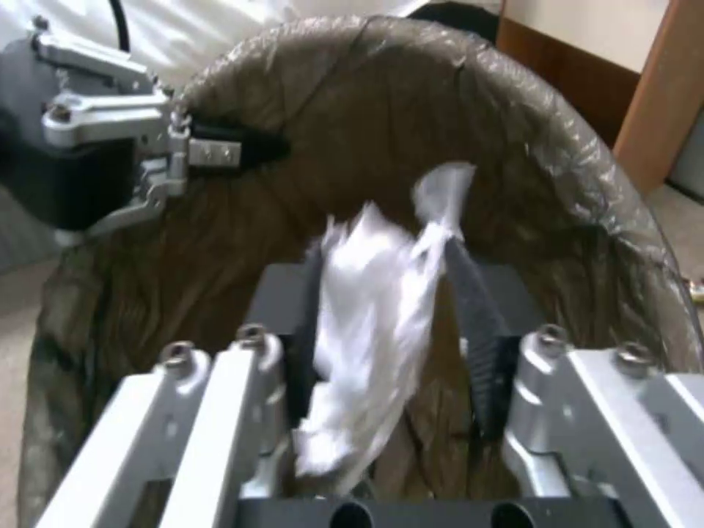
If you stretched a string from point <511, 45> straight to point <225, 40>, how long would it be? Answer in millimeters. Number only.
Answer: 737
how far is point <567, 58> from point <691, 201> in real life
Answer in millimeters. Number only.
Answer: 440
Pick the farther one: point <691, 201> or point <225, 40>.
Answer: point <691, 201>
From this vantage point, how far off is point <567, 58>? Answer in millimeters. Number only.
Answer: 1054
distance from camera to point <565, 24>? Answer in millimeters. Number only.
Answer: 740
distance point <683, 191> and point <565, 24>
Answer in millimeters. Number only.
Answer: 471
